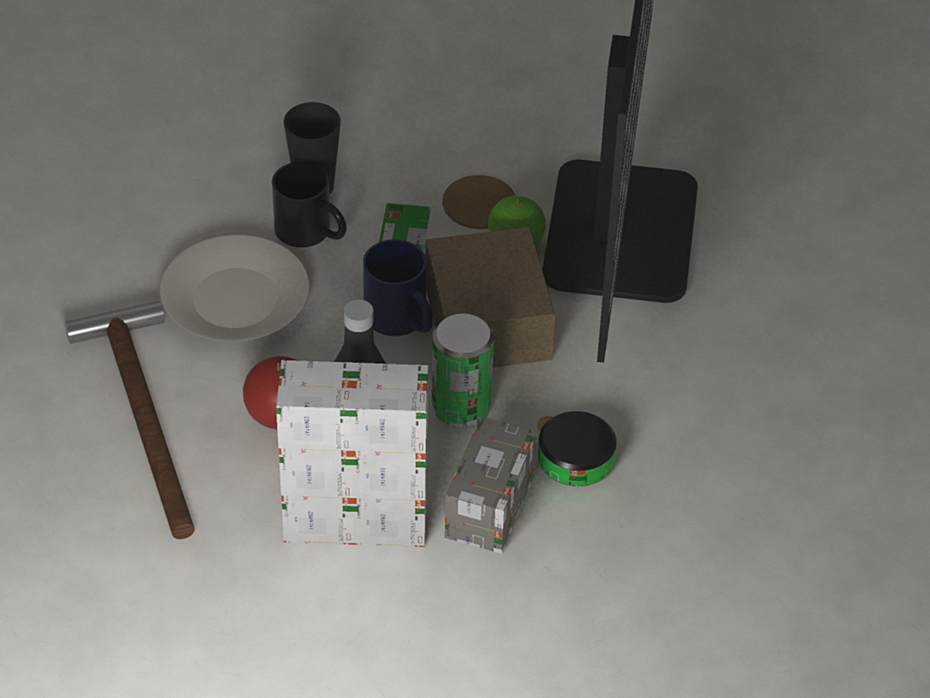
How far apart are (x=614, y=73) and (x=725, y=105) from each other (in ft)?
1.336

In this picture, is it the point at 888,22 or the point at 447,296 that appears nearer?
the point at 447,296

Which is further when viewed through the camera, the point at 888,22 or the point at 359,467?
the point at 888,22

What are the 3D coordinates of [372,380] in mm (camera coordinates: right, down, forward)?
(-93, 32, 2516)

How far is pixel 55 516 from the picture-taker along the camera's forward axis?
267.0cm

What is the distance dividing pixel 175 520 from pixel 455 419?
33.2 centimetres

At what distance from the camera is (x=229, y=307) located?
287.7 cm

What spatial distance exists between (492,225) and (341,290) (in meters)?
0.193

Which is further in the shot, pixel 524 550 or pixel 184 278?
pixel 184 278

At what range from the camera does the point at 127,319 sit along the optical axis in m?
2.835

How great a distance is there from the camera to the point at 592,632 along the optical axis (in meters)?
2.580

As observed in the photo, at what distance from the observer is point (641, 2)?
100.96 inches

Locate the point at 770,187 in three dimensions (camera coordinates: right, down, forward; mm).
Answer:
(372, -197, 3036)

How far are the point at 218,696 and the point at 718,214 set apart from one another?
2.941ft

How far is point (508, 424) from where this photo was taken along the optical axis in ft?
8.774

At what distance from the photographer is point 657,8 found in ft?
10.694

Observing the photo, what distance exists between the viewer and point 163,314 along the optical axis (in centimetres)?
284.5
